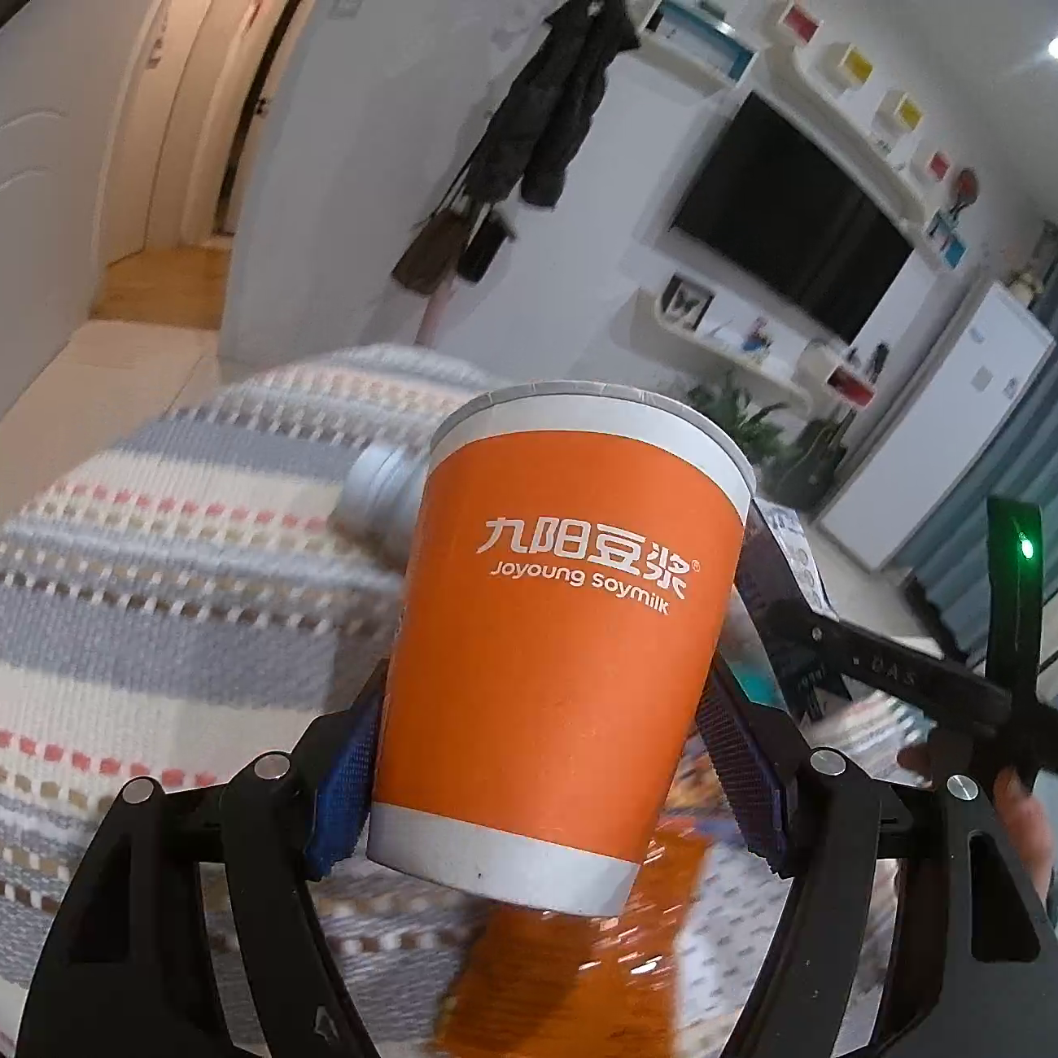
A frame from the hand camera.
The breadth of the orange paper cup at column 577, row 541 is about 6.2 centimetres.
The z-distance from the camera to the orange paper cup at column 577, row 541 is 8.8 centimetres.
